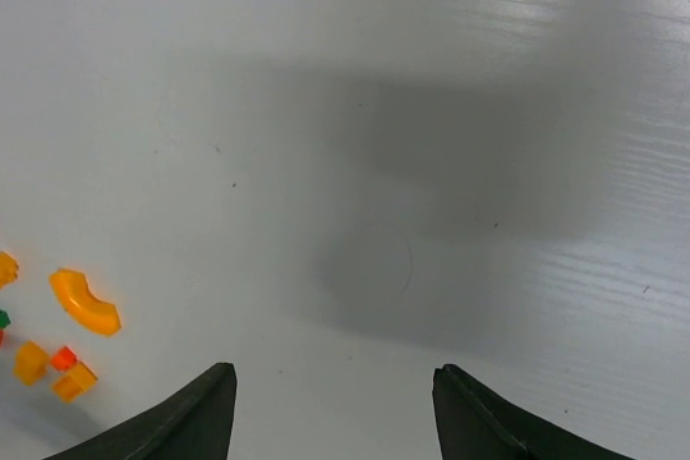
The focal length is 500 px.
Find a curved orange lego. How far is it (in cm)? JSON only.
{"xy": [96, 313], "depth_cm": 26.8}
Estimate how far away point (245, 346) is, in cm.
24.7
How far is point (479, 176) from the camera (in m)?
0.163
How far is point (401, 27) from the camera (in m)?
0.149
